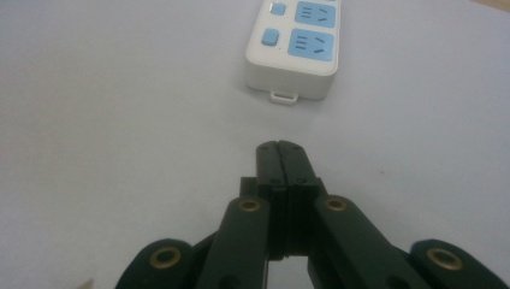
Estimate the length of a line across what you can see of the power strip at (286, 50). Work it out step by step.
True size ≈ 7.0 cm
Opposite edges: (247, 49), (337, 53)
Apparent size = √((337 − 247)² + (53 − 49)²) = 90 px
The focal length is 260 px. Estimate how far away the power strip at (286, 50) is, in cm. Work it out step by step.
Depth = focal length × true size ÷ apparent size = 260 × 7.0 ÷ 90 = 20.2 cm
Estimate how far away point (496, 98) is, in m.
0.227
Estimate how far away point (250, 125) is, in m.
0.199
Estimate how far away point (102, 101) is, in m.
0.204
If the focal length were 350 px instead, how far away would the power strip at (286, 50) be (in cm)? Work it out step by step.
Depth = focal length × true size ÷ apparent size = 350 × 7.0 ÷ 90 = 27.2 cm
